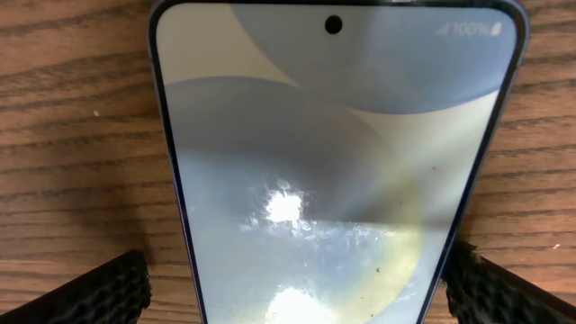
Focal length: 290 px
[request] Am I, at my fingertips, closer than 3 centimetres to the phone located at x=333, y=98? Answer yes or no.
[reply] No.
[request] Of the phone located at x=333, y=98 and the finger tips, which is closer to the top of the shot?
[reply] The phone located at x=333, y=98.
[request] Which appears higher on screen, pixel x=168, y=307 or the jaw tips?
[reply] The jaw tips.
